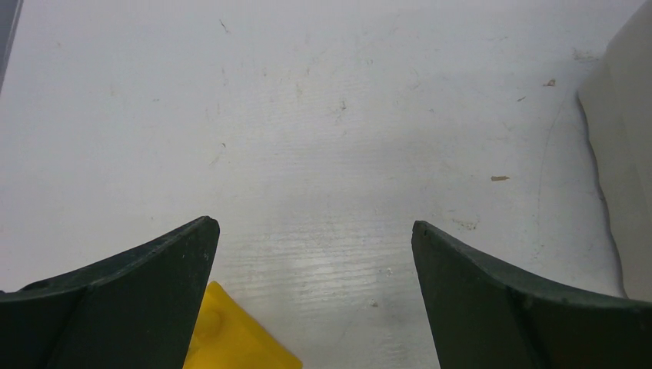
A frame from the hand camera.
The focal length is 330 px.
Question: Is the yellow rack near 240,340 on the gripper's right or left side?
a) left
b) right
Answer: a

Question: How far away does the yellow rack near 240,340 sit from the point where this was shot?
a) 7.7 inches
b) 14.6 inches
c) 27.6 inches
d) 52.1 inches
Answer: a

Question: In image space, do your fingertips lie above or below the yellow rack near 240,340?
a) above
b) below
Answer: a

